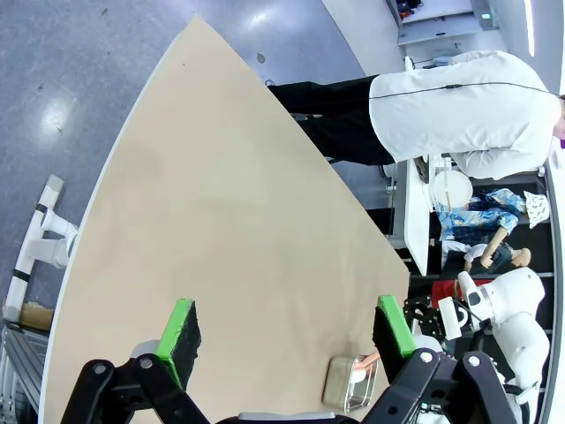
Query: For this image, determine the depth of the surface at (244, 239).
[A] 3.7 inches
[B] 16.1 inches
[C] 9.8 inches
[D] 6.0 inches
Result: B
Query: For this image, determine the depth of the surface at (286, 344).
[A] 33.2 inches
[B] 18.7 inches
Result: B
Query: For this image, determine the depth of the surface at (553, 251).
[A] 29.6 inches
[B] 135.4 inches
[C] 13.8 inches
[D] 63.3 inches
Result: B
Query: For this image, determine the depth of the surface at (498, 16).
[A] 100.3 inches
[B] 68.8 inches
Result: A
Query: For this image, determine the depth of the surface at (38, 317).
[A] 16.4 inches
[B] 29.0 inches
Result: B
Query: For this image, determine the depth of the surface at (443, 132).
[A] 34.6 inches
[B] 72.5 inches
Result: A
